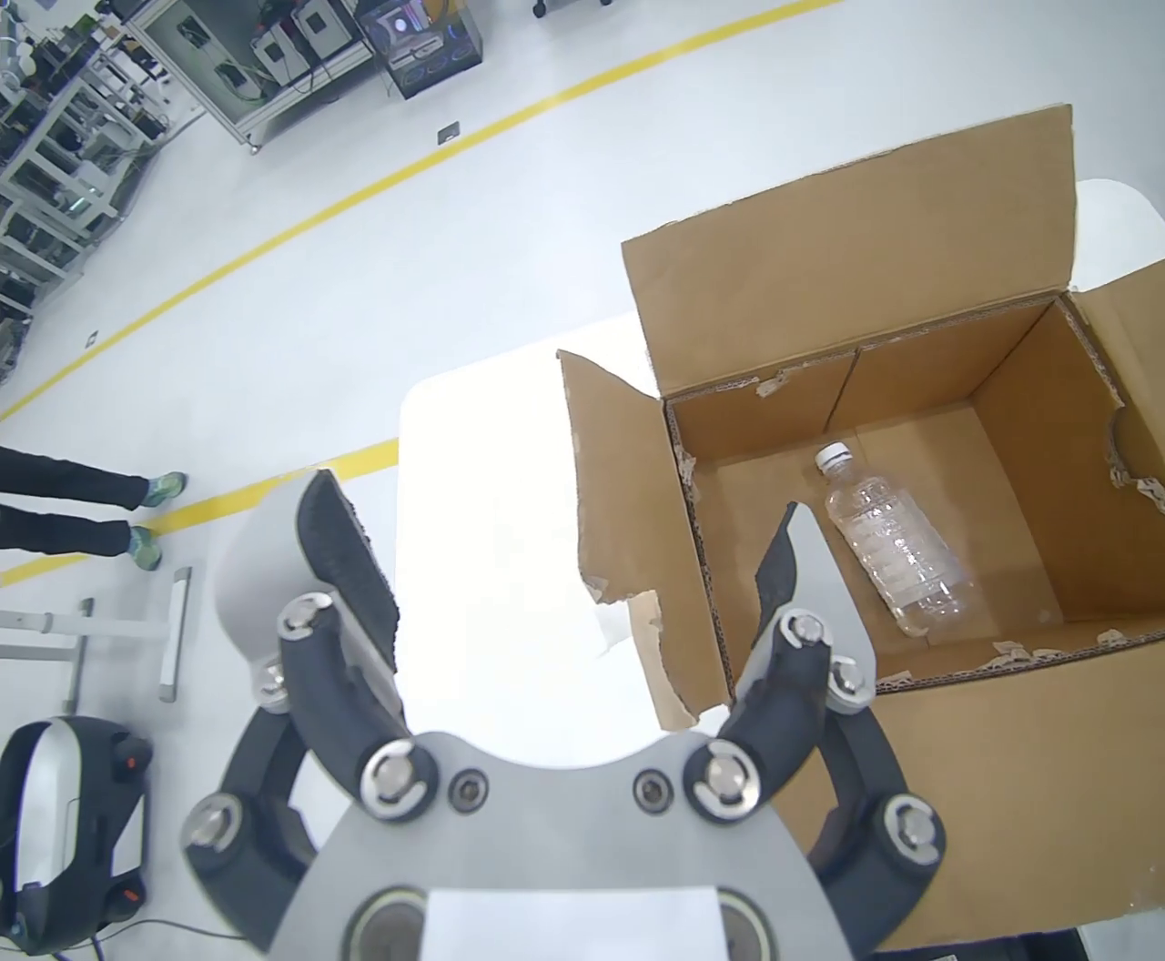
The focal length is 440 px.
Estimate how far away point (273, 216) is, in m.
2.269
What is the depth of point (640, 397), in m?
0.343
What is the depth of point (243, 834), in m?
0.066
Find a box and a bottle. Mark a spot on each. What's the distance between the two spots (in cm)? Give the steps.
Box: pixel (887, 305), depth: about 30.7 cm
Bottle: pixel (920, 579), depth: about 36.5 cm
Difference in the image plane: about 22.5 cm
Depth difference = 36.5 - 30.7 = 5.8 cm
Straight-line distance = sqrt(difference in the image plane^2 + depth difference^2) = sqrt(22.5^2 + 5.8^2) = 23.2 cm
